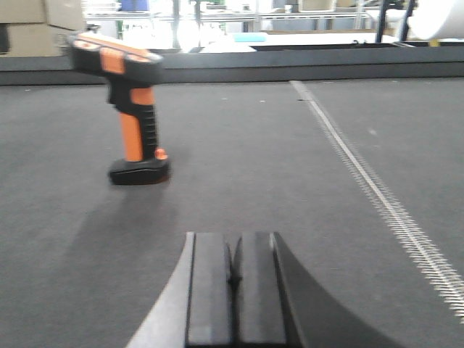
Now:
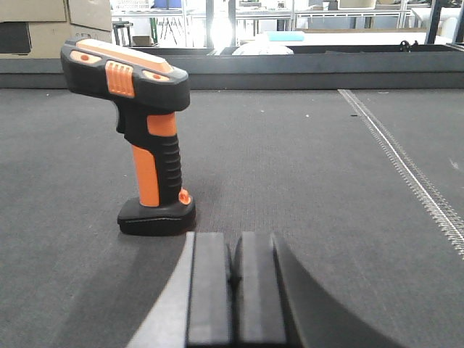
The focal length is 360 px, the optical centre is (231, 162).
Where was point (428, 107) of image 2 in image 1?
[362, 92]
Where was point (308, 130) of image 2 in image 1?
[262, 112]
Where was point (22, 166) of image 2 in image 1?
[18, 144]
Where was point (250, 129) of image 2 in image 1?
[214, 112]
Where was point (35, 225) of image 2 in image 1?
[39, 182]
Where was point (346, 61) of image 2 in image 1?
[296, 56]
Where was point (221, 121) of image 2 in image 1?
[189, 107]
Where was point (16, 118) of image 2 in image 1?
[2, 109]
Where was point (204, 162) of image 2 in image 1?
[174, 136]
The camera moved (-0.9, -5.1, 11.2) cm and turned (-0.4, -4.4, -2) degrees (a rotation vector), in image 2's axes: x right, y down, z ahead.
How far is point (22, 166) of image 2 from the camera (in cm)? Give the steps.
Same point in image 1: (18, 144)
Lens distortion: small
Corrected for the turn = (18, 144) rotated by (0.4, 4.4, 2) degrees = (54, 136)
Disparity in x = 54 − 22 = 32 px
Pixels from centre = 54 − 231 = -177 px
Depth = (focal length × move right − pixels from centre × move ahead) ÷ disparity = (360 × (-0.9) − (-177) × 11.2) ÷ 32 = (-324 − (-1982.4)) ÷ 32 = 1658.4 ÷ 32 = 51.8 cm
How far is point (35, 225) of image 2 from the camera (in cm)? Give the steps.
Same point in image 1: (39, 182)
Lens distortion: small
Corrected for the turn = (39, 182) rotated by (0.4, 4.4, 2) degrees = (73, 173)
Disparity in y = 173 − 225 = -52 px
Pixels from centre = 173 − 162 = 11 px
Depth = (focal length × move down − pixels from centre × move ahead) ÷ disparity = (360 × (-5.1) − 11 × 11.2) ÷ (-52) = (-1836 − 123.2) ÷ (-52) = -1959.2 ÷ (-52) = 37.7 cm
